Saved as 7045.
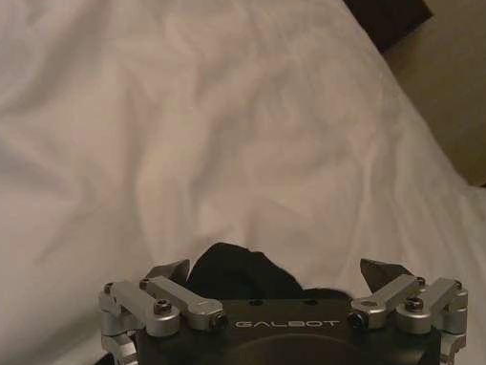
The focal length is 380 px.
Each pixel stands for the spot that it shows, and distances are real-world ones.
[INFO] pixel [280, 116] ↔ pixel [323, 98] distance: 18.4 centimeters.
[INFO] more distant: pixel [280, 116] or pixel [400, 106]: Pixel [400, 106].
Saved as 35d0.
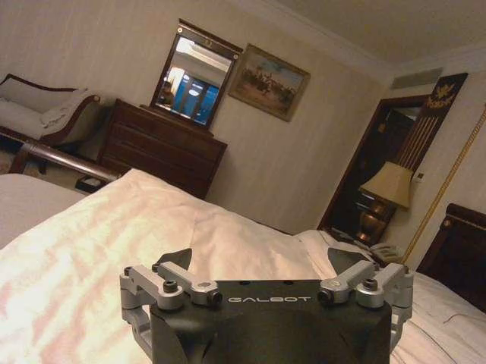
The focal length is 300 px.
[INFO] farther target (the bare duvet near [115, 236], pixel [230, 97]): Pixel [230, 97].
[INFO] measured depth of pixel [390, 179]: 240.3 centimeters.
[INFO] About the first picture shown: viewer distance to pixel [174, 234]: 22.7 centimeters.
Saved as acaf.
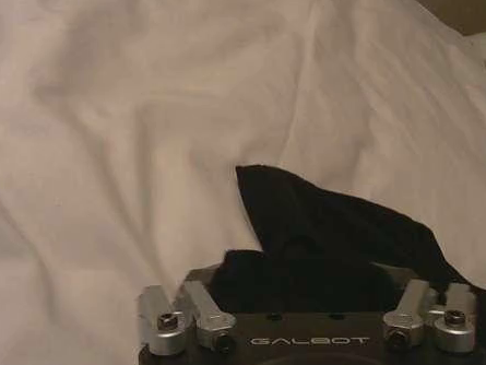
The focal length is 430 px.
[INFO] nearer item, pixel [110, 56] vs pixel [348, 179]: Pixel [110, 56].
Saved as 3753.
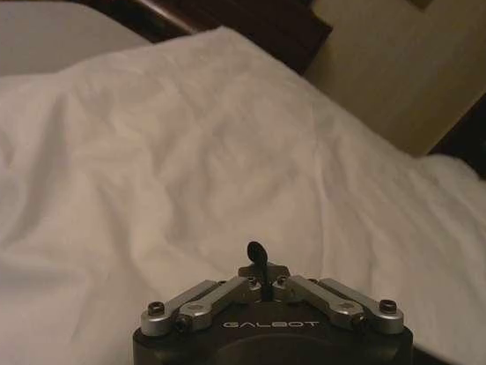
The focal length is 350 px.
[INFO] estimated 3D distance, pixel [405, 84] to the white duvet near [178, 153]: 328.1 centimeters.
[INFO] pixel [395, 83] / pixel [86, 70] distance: 321.2 centimeters.
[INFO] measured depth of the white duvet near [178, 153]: 39.1 centimeters.
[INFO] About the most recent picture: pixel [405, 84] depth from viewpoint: 316.0 centimeters.
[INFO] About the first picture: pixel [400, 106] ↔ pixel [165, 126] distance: 93.4 centimeters.
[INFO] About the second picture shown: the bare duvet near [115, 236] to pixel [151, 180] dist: 71.5 centimeters.
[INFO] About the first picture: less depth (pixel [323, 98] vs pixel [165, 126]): Pixel [165, 126].
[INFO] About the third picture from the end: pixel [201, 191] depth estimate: 308.8 centimeters.
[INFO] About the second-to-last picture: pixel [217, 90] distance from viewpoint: 34.5 centimeters.
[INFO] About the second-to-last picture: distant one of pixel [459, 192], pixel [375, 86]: Pixel [375, 86].
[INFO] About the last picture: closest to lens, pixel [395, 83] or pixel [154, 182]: Pixel [154, 182].
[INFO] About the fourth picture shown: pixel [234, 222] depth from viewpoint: 35.4 centimeters.
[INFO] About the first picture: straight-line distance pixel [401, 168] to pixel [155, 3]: 53.6 centimeters.
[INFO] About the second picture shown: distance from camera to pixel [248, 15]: 317.6 centimeters.
